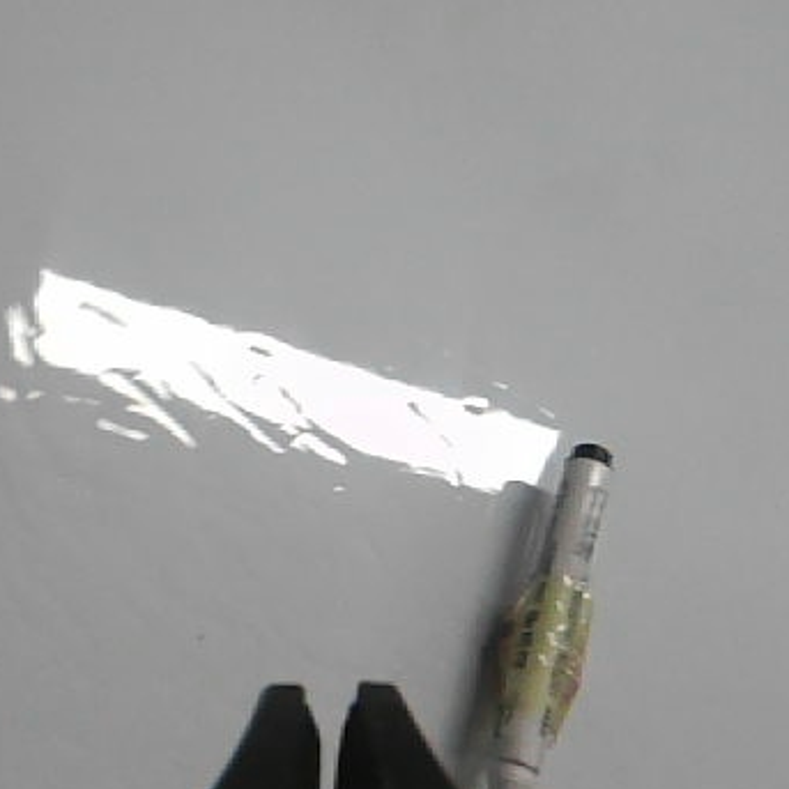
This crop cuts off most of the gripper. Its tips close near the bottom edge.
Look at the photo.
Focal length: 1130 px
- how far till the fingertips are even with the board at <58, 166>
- Estimated 0.250 m.
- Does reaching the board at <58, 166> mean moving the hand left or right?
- Left, that's it.
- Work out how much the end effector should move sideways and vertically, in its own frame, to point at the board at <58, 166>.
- The alignment correction needed for the board at <58, 166> in the gripper's frame is 0.079 m to the left and 0.030 m up.
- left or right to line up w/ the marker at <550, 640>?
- Right!
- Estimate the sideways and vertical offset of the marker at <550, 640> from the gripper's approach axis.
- It's 0.066 m to the right and 0.099 m down in the gripper's frame.
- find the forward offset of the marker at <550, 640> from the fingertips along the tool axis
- 0.194 m in the pointing direction.
